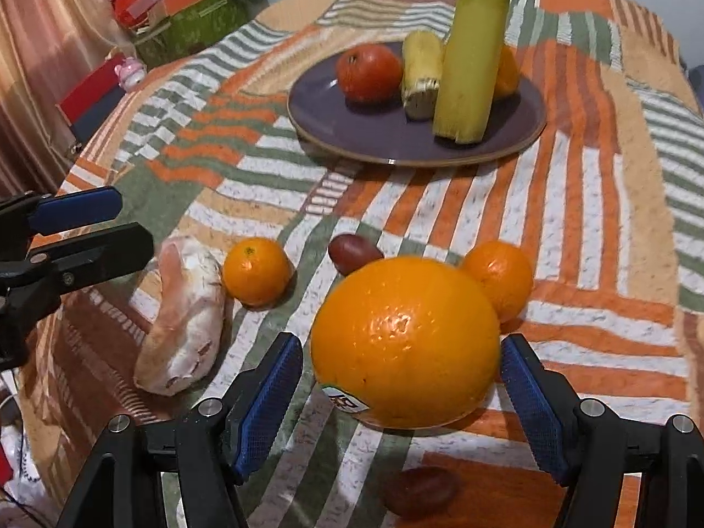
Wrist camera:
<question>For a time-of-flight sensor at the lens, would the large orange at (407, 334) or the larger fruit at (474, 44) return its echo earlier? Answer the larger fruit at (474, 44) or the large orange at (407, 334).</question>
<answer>the large orange</answer>
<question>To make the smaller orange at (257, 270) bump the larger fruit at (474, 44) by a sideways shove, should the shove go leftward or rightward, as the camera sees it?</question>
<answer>rightward</answer>
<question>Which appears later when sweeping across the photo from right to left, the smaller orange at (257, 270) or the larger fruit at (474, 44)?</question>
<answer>the smaller orange</answer>
